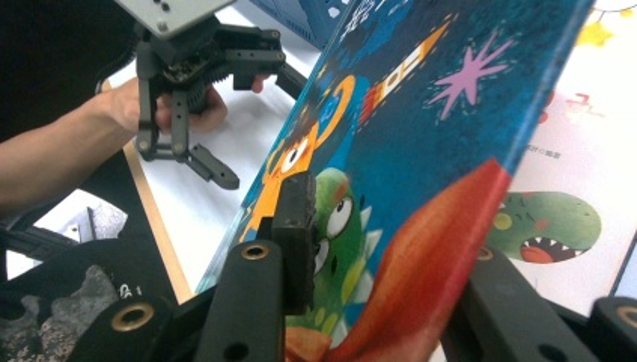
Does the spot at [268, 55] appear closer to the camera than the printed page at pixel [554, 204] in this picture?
No
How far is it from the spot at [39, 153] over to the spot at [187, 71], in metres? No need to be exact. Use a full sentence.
The 3D distance between the spot at [39, 153] and the spot at [187, 71] comes to 0.22 m.
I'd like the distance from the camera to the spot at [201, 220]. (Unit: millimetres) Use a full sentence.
The range from the camera to the spot at [201, 220] is 304 mm.
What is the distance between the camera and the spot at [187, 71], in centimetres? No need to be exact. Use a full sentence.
From where the picture was taken, the spot at [187, 71] is about 24 cm away.
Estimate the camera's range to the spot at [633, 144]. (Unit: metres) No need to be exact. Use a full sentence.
Along the camera's viewing axis, the spot at [633, 144] is 0.20 m out.
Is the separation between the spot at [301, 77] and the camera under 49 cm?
Yes
